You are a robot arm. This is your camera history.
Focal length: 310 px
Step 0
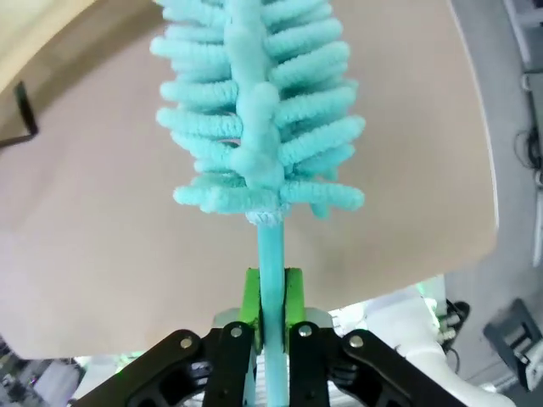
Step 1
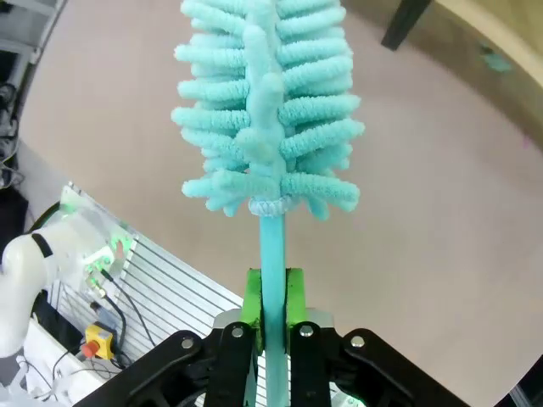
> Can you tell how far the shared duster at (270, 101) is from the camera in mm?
around 93 millimeters
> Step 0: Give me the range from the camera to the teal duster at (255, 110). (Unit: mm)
around 93 millimeters
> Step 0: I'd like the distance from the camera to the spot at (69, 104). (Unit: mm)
around 348 millimeters
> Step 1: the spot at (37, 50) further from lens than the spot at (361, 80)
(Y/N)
Y
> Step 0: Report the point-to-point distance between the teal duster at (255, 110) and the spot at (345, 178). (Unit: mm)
around 294 millimeters
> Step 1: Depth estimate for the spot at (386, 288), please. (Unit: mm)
around 428 millimeters
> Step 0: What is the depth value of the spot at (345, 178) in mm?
around 371 millimeters
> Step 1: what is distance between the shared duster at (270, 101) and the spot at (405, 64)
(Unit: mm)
around 364 millimeters
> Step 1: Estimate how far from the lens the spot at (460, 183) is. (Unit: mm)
around 379 millimeters
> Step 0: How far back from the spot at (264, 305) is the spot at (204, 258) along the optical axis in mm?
around 302 millimeters
